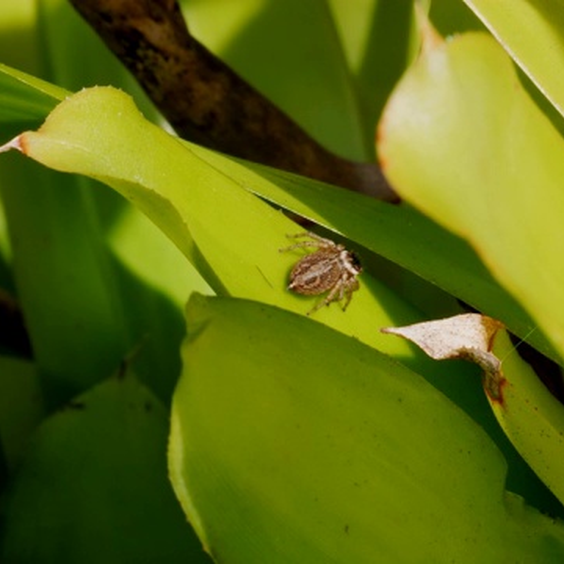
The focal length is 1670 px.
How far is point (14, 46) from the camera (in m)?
0.24
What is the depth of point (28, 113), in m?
0.18
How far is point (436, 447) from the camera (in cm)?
16.4
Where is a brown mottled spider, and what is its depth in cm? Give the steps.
Location: (325, 271)
Opposite edges: (289, 235), (351, 293)
Apparent span = sqrt((351 - 289)**2 + (293 - 235)**2) = 85 px
Real span ~ 1.0 cm
Distance from the camera = focal length * real span / apparent span = 1670 * 1.0 / 85 = 19.6 cm
